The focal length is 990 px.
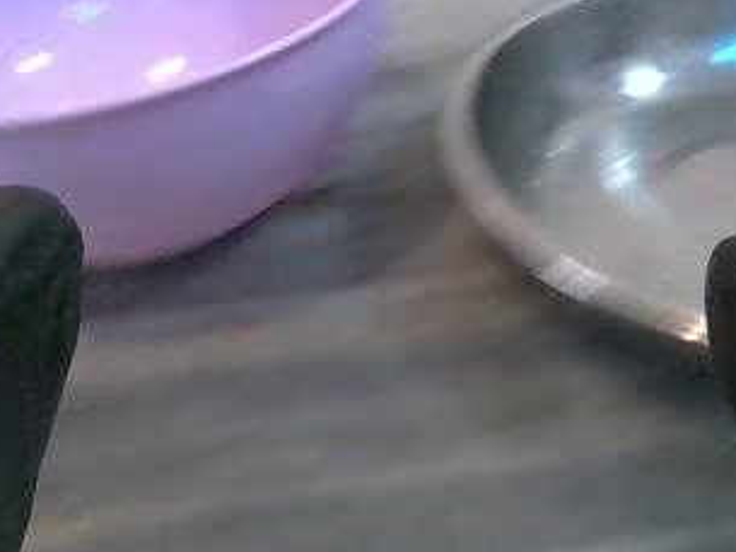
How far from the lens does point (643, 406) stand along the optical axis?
0.186 metres

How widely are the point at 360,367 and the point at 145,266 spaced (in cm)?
6.4

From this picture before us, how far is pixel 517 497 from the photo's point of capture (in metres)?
0.175

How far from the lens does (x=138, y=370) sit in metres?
0.210

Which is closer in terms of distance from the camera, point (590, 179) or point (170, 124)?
point (170, 124)

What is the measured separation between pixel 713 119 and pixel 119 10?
160mm

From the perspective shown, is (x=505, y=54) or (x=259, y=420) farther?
(x=505, y=54)

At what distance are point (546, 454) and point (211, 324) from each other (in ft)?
0.258

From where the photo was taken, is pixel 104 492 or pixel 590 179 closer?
pixel 104 492

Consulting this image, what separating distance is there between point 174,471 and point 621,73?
0.141m

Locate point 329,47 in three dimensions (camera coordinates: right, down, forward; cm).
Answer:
(-0.7, -4.4, 18.6)

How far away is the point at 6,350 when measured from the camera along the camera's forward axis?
79 millimetres

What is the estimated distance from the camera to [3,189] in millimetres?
93

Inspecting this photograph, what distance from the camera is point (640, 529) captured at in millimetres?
168

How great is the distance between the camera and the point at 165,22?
26.7 centimetres

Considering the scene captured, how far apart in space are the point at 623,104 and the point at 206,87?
114 millimetres

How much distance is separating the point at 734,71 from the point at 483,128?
72mm

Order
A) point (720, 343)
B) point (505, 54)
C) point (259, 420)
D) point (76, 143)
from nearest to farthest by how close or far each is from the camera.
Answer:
point (720, 343) < point (76, 143) < point (259, 420) < point (505, 54)

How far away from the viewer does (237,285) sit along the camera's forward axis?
0.226 metres

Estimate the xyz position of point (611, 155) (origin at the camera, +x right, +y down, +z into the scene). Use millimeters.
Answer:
(57, -29, 232)

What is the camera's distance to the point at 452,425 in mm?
189

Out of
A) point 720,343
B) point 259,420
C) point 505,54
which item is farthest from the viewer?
point 505,54

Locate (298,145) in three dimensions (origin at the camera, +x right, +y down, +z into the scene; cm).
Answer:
(-1.4, -2.7, 19.9)
